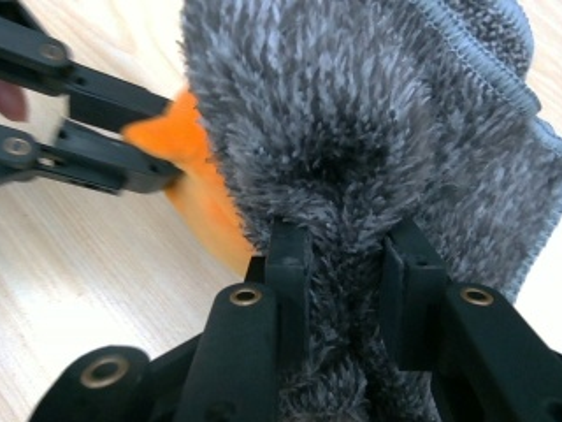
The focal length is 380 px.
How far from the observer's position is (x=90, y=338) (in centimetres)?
19.5

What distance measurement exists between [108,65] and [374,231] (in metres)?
0.22

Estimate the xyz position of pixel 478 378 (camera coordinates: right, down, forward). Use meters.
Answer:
(0.029, 0.024, 0.053)

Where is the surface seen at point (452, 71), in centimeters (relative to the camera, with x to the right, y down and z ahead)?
(4.2, -3.4, 9.0)

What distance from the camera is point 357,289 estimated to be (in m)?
0.09

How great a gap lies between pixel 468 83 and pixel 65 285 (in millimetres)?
204

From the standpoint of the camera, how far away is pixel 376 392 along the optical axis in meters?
0.09

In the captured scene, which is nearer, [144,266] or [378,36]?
[378,36]

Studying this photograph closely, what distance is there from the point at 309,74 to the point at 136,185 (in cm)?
8.4

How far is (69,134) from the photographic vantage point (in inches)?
4.79

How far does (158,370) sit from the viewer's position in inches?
2.50

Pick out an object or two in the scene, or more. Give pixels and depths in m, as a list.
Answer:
- grey fuzzy cloth (374, 113): 0.080 m

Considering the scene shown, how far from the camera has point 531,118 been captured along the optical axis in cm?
9.5

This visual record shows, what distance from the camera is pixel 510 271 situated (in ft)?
0.34

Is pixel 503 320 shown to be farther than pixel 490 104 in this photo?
No

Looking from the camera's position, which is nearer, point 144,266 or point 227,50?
point 227,50

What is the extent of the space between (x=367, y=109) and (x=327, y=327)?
5.0cm

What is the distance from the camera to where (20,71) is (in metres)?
0.13
